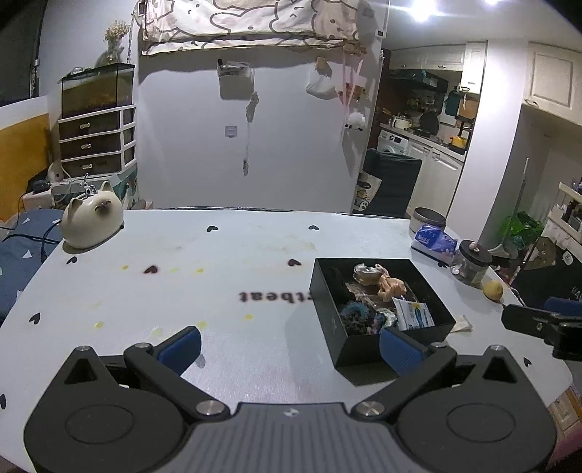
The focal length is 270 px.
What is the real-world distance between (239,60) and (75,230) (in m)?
0.974

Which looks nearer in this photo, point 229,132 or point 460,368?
point 460,368

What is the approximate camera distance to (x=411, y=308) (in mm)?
395

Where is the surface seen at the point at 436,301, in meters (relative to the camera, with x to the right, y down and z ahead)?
(0.251, 0.061, 0.415)

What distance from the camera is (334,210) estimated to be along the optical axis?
1.461 meters

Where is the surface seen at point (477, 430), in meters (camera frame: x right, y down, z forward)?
(0.043, 0.038, 0.043)

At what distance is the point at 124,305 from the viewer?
404 mm

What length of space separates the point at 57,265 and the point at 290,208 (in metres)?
1.135

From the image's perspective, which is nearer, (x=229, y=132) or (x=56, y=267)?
(x=56, y=267)

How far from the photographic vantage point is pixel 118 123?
82.6 centimetres

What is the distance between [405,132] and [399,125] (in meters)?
0.246

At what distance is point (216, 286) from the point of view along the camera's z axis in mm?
481

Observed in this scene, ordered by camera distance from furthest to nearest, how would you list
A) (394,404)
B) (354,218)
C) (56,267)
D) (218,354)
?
(354,218)
(56,267)
(218,354)
(394,404)

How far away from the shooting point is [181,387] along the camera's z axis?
0.067 m

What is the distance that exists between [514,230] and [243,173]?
1836mm

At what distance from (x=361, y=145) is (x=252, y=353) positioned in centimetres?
122.7

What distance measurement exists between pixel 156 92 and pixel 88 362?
4.344ft

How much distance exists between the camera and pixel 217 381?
32.7cm

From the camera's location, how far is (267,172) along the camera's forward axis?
128.1 centimetres

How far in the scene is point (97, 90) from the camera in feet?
2.363

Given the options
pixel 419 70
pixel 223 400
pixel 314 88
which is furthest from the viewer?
pixel 419 70

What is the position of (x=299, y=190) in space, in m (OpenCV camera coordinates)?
(0.047, -0.389, 1.357)

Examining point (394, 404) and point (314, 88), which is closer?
point (394, 404)
